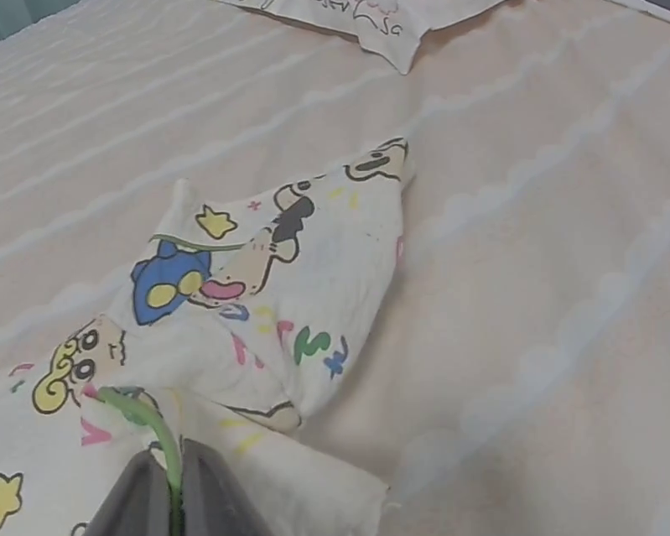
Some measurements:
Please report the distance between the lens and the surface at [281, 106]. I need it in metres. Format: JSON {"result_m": 0.314}
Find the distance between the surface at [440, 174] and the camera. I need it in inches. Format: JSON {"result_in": 9.8}
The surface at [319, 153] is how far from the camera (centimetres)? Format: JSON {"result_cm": 27.0}
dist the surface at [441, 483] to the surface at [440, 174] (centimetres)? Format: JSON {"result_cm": 15.9}
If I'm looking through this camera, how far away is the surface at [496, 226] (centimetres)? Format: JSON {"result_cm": 22.3}
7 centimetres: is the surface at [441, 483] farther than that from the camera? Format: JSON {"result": true}
